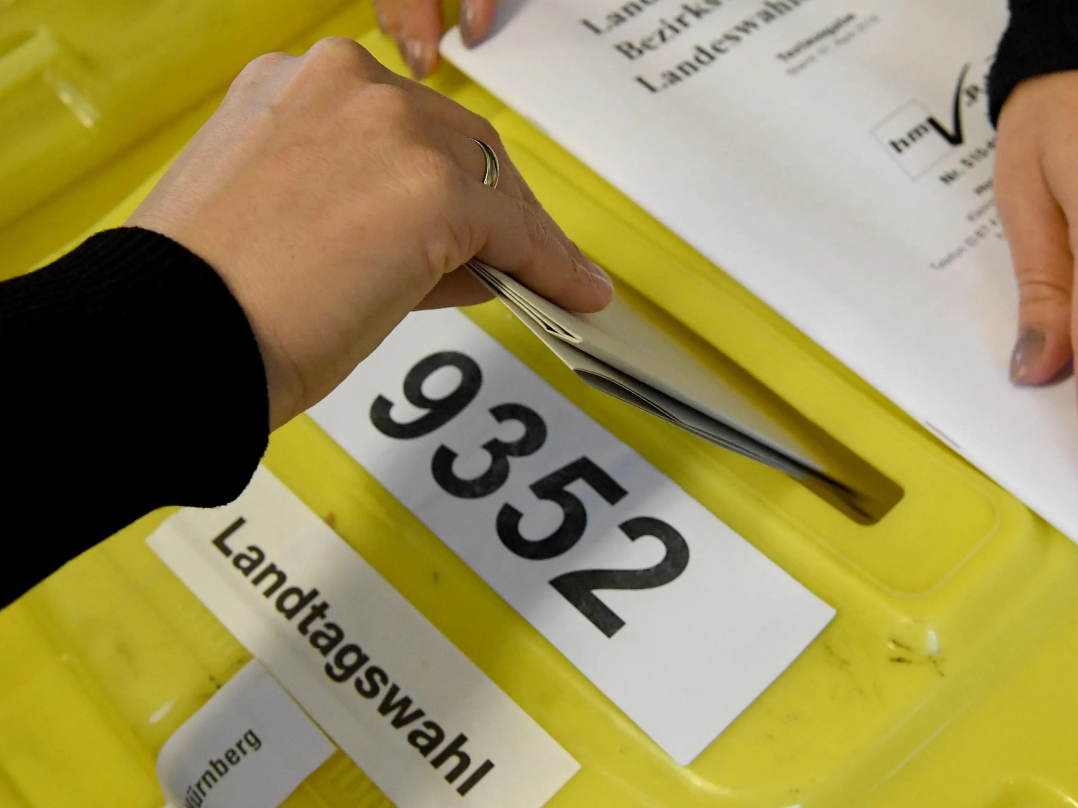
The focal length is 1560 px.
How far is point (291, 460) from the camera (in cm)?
57.8
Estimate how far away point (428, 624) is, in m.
0.535
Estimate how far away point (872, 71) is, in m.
0.660
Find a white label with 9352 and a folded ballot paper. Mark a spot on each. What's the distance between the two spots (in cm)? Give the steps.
White label with 9352: at (573, 529), depth ≈ 54.4 cm
Folded ballot paper: at (677, 387), depth ≈ 47.6 cm
Difference in the image plane ≈ 6.2 cm
Depth difference = 54.4 - 47.6 = 6.8 cm
Total distance = sqrt(difference in the image plane^2 + depth difference^2) = sqrt(6.2^2 + 6.8^2) = 9.2 cm
